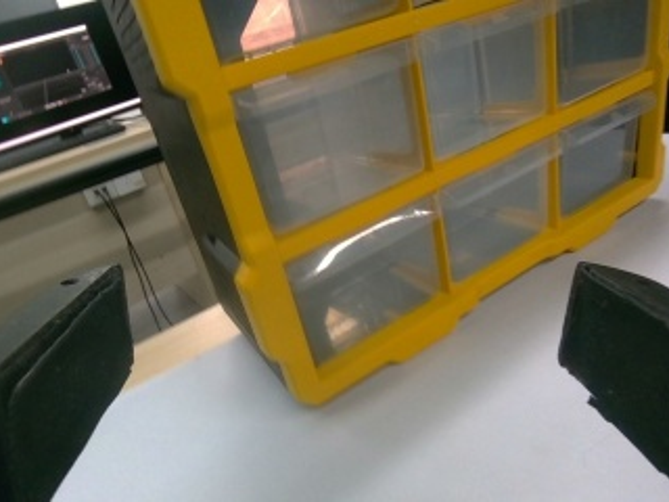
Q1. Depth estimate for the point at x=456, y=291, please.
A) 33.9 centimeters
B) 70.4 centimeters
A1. A

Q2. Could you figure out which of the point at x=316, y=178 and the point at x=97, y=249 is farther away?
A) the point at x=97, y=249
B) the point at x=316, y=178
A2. A

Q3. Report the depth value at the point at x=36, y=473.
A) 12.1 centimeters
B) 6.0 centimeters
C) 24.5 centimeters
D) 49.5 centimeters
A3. B

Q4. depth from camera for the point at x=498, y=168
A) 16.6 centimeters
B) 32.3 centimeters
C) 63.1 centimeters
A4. B

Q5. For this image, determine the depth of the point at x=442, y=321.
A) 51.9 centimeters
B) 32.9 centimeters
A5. B

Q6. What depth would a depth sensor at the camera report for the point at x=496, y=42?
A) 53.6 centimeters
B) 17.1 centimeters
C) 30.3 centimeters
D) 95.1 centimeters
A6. C

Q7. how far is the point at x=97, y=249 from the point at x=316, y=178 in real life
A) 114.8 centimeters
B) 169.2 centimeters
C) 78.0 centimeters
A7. A

